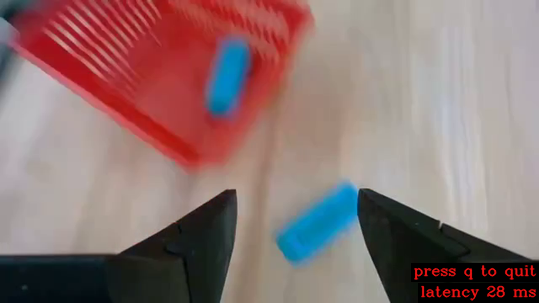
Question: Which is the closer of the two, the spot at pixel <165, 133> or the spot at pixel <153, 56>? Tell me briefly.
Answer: The spot at pixel <165, 133>, I think.

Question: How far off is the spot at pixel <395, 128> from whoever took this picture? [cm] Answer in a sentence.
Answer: The depth is 19.4 centimeters.

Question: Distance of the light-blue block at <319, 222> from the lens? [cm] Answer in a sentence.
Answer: That's 16.6 centimeters.

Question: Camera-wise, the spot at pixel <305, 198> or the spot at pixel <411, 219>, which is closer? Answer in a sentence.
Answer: The spot at pixel <411, 219> is the nearer one.

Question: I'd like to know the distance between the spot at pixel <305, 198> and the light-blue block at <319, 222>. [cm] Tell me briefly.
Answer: About 2.2 centimeters apart.

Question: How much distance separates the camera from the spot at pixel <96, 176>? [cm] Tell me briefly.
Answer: 20.0 centimeters, roughly.

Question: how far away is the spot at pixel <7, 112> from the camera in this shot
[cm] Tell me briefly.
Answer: Depth: 22.4 centimeters.

